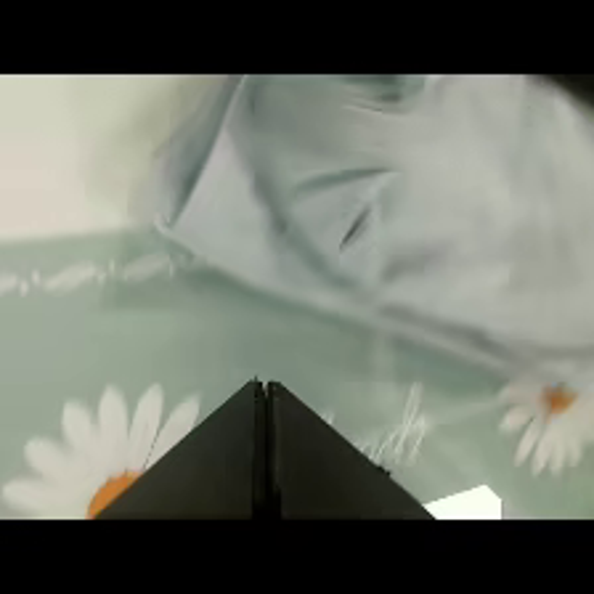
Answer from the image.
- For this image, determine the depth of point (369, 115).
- 35.3 cm.
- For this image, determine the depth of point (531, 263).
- 42.5 cm.
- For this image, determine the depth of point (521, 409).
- 43.3 cm.
